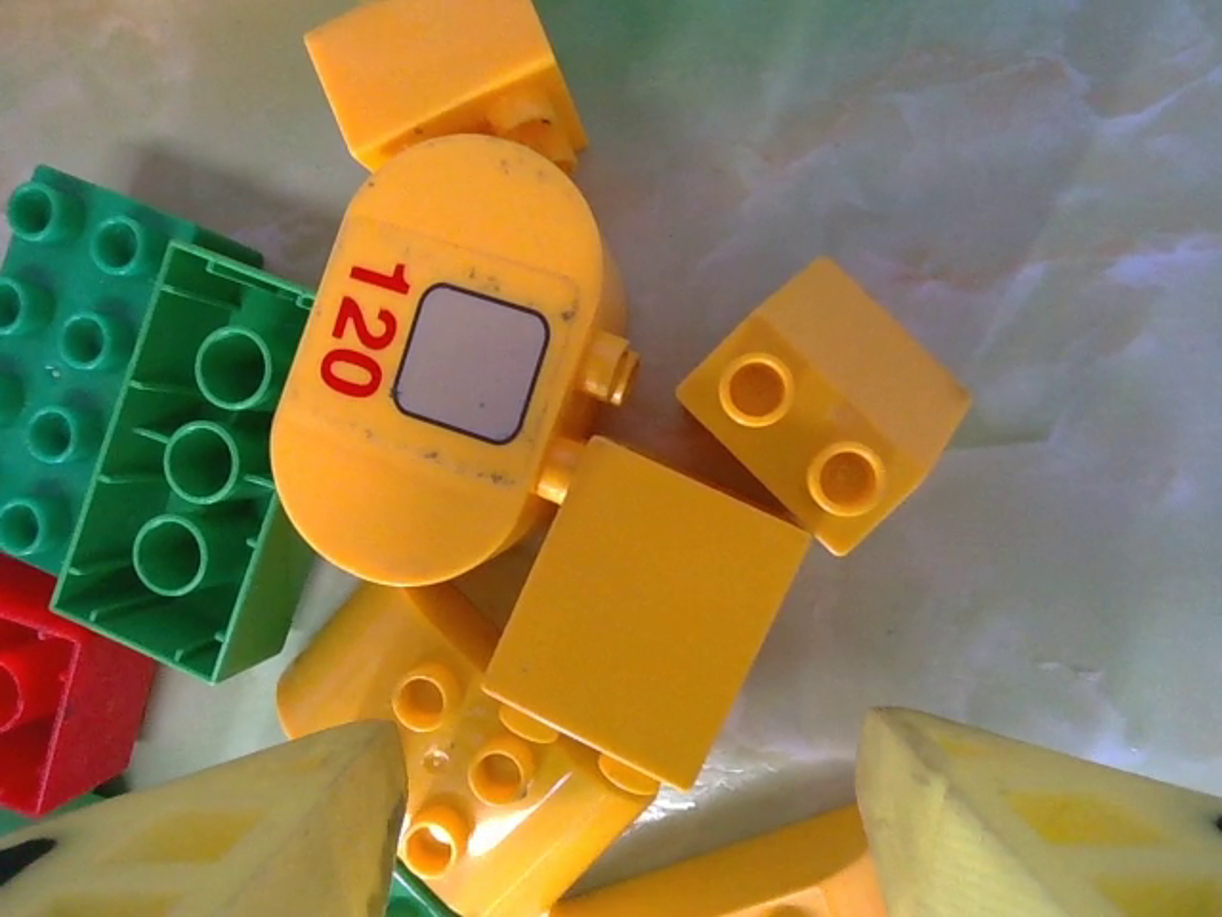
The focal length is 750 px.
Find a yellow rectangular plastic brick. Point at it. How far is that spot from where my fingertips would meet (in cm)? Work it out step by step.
Where the fingertips would meet: at (630, 751), depth ≈ 9.3 cm
Yellow rectangular plastic brick: at (659, 581), depth ≈ 9.8 cm
Ahead = object depth − fingertip depth = 9.8 − 9.3 = 0.5 cm
Right of the fingertips ≈ 0.4 cm
Down from the fingertips ≈ -2.0 cm
Distance = √(ahead² + right² + down²) = √(0.5² + 0.4² + (-2.0)²) = 2.1 cm
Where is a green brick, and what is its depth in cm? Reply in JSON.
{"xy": [86, 247], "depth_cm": 12.1}
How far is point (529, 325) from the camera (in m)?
0.100
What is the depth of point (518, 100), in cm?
10.4
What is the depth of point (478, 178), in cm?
10.1
